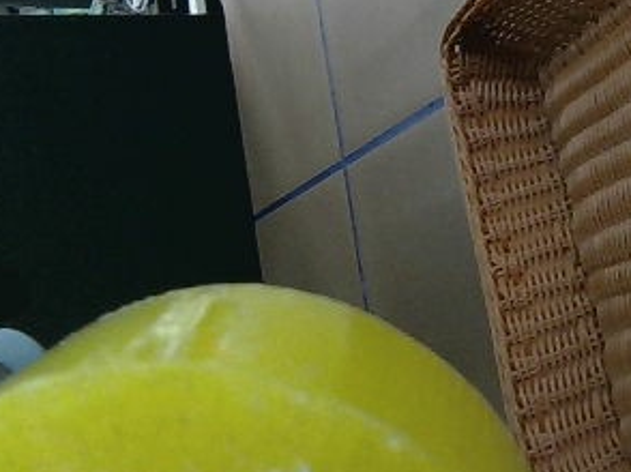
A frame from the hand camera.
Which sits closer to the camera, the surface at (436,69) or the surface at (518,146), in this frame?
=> Between the surface at (436,69) and the surface at (518,146), the one more in the foreground is the surface at (518,146).
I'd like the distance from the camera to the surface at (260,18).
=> The depth of the surface at (260,18) is 1322 mm.
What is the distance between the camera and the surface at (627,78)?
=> The surface at (627,78) appears at a camera distance of 565 mm.
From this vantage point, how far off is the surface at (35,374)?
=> The camera is separated from the surface at (35,374) by 136 mm.
